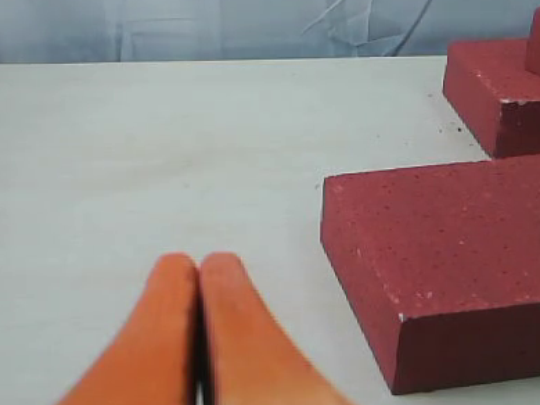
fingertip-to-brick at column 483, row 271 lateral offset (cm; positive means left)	-13.9
